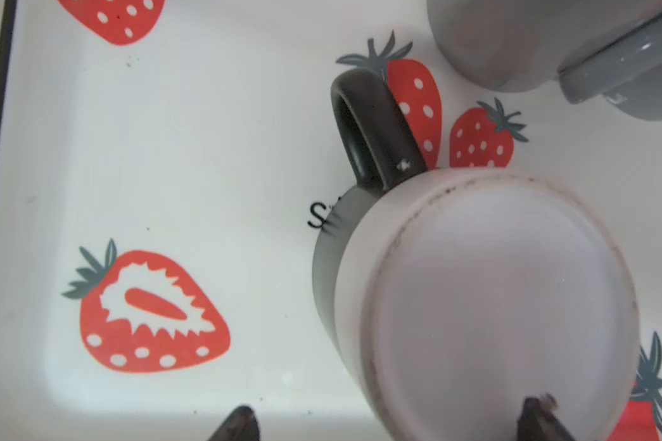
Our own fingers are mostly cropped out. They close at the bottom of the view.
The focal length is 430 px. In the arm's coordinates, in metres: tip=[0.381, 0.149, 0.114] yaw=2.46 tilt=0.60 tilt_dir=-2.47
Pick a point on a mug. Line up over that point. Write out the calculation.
Mug: pixel (498, 308)
Spot straight below the gripper: (380, 426)
Error right in the picture ≈ 0.027 m
Error up in the picture ≈ 0.023 m
Picture right, in the arm's axes = (cos(yaw), sin(yaw)) = (cos(2.46), sin(2.46)) = (-0.777, 0.630)
Picture up, in the arm's axes = (-sin(yaw), cos(yaw)) = (-0.630, -0.777)
Move = error right × picture right + error up × picture up = 0.027 × (-0.777, 0.630) + 0.023 × (-0.630, -0.777) = (-0.035, -0.001) m
Goal = tip + move = (0.381, 0.149) + (-0.035, -0.001) = (0.346, 0.148) m
Distance to move = √((-0.035)² + (-0.001)²) = 0.035 m
Lined up already (within 0.02 m)? 0.035 ≥ 0.02, so no
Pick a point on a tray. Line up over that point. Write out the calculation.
Tray: pixel (223, 118)
Spot straight below the gripper: (380, 426)
Error right in the picture ≈ -0.056 m
Error up in the picture ≈ 0.088 m
Picture right, in the arm's axes = (cos(yaw), sin(yaw)) = (cos(2.46), sin(2.46)) = (-0.777, 0.630)
Picture up, in the arm's axes = (-sin(yaw), cos(yaw)) = (-0.630, -0.777)
Move = error right × picture right + error up × picture up = -0.056 × (-0.777, 0.630) + 0.088 × (-0.630, -0.777) = (-0.012, -0.104) m
Goal = tip + move = (0.381, 0.149) + (-0.012, -0.104) = (0.369, 0.045) m
Distance to move = √((-0.012)² + (-0.104)²) = 0.105 m
Lined up already (within 0.02 m)? 0.105 ≥ 0.02, so no
